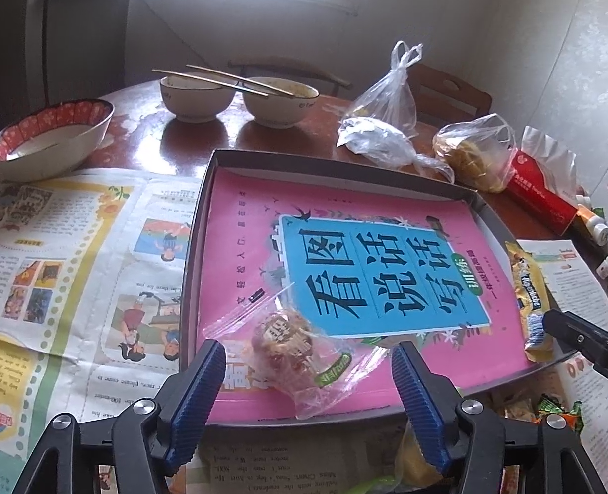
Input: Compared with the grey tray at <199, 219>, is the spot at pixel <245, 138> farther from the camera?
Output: yes
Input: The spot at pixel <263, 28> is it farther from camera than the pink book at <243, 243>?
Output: yes
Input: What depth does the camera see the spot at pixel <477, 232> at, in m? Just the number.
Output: 0.304
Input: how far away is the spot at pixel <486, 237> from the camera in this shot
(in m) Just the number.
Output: 0.300
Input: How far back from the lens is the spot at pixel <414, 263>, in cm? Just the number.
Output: 24.6
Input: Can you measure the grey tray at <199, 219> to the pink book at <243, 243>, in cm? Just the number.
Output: 3.8
